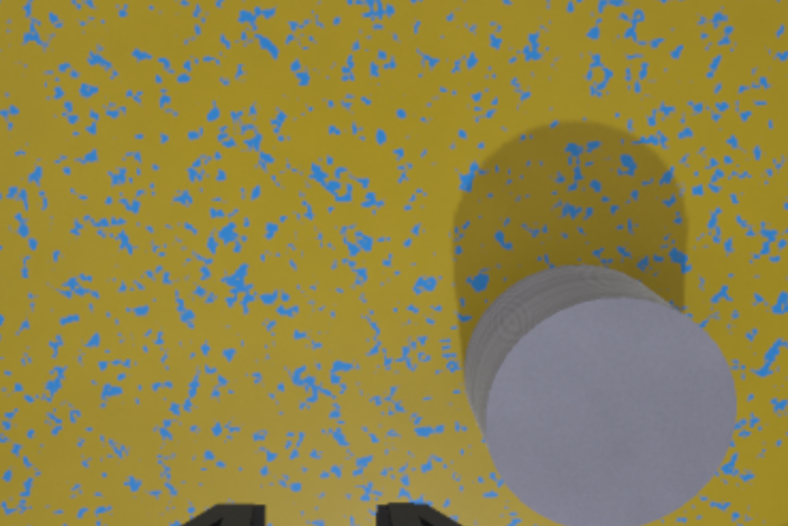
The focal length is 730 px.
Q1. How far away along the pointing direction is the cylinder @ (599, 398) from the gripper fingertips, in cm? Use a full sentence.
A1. Along the gripper's pointing direction, the cylinder @ (599, 398) lies ahead of the fingertips by 5.4 cm.

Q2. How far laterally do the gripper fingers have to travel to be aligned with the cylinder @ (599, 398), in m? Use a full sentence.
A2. Laterally, the cylinder @ (599, 398) lies away from the gripper tips by 0.057 m to the right.

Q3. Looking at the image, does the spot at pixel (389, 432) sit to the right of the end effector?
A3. Yes

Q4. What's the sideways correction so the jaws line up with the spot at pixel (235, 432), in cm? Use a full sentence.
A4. The side offset from the fingertips to the spot at pixel (235, 432) works out to 2.0 cm to the left.

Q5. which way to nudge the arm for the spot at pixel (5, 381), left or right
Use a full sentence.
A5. From the hand's current position, the spot at pixel (5, 381) is to the left.

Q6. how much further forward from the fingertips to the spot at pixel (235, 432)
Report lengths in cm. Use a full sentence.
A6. The spot at pixel (235, 432) lies ahead of the gripper tips, along the gripper axis, by 7.6 cm.

